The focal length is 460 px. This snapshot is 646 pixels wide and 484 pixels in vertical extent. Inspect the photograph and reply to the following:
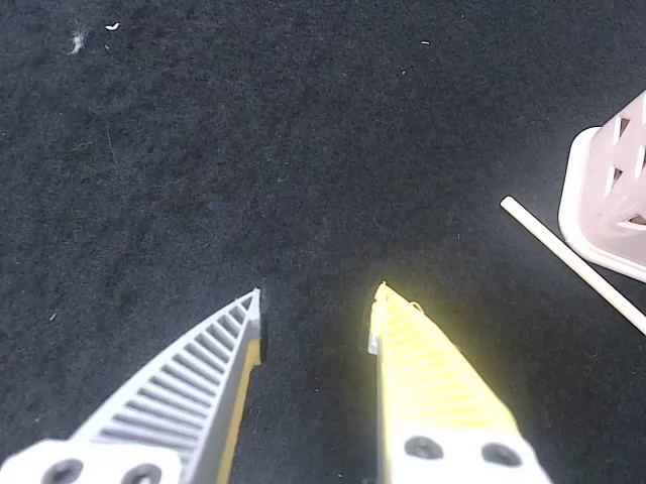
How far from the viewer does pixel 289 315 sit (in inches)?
7.15

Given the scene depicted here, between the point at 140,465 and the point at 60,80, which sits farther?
the point at 60,80

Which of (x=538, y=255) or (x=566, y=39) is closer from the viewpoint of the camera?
(x=538, y=255)

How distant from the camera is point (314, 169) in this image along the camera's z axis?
0.205 m

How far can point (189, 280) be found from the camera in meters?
0.182

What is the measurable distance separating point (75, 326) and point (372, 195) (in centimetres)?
13.1

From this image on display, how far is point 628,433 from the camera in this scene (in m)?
0.182

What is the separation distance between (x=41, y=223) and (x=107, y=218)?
0.025 meters

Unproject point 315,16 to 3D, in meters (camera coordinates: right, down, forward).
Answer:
(0.002, -0.113, 0.237)

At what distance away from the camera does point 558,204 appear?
8.33 inches

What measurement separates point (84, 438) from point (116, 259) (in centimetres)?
10.9

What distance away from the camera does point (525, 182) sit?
21.5 centimetres

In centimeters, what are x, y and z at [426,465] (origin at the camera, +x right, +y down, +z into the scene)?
(1.9, 3.7, 7.4)

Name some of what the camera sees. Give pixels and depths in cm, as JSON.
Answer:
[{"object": "slanted chopstick", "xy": [565, 257], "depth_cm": 20.3}]

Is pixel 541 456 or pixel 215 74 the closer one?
pixel 541 456

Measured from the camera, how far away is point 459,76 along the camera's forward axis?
9.14 inches

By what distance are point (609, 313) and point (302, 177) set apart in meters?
0.144

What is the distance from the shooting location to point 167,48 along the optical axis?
21.9 centimetres
